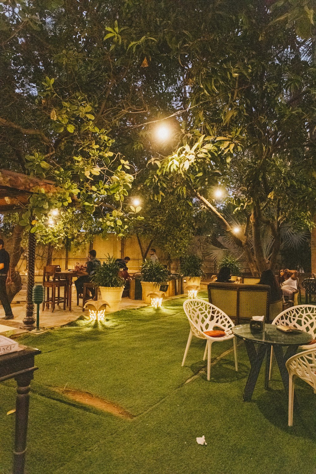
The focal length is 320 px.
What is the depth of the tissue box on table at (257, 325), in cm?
331.1
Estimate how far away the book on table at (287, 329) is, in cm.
336.5
